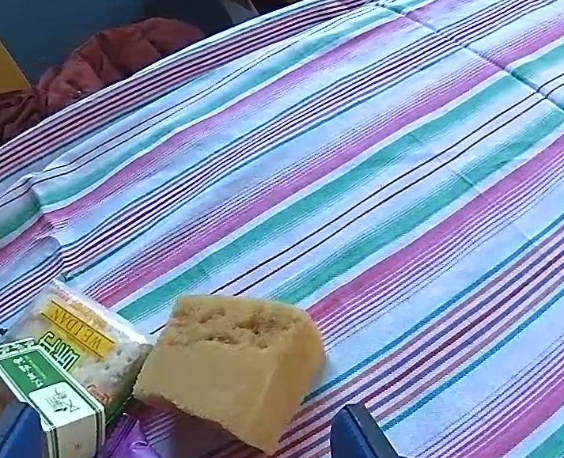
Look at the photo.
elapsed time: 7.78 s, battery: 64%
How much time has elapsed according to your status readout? The elapsed time is 7.78 s.
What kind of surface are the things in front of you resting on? They are resting on a striped cloth.
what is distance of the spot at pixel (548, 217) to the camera 22.6 centimetres
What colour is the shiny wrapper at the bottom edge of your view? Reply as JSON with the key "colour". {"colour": "purple"}
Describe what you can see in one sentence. A yellowish sponge-like block sits beside a clear packet, a green and white box and a purple wrapper on a striped cloth, with a reddish cloth in the background.
